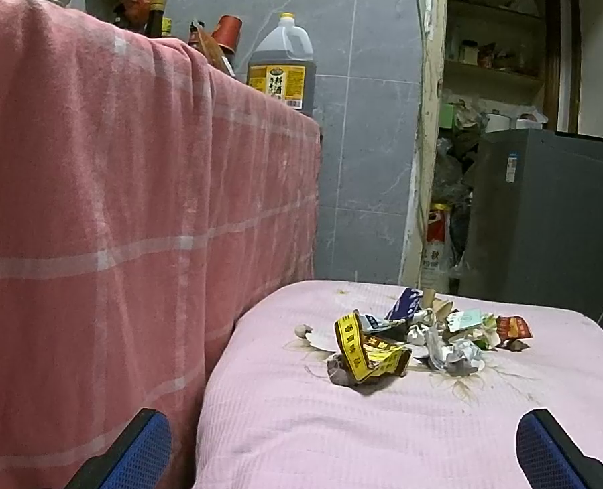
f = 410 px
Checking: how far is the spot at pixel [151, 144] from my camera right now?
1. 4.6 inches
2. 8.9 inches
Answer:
2
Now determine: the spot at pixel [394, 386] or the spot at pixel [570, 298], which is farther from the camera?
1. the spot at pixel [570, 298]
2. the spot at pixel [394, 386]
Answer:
1
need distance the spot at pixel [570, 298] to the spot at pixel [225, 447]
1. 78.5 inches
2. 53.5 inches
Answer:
2
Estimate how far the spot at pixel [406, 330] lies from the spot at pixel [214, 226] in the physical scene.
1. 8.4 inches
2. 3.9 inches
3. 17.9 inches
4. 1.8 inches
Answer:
1
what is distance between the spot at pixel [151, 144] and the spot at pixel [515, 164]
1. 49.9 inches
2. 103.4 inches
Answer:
1
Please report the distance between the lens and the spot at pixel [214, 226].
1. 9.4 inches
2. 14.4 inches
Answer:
2
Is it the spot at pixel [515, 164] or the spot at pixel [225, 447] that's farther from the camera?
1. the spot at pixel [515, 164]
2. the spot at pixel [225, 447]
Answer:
1
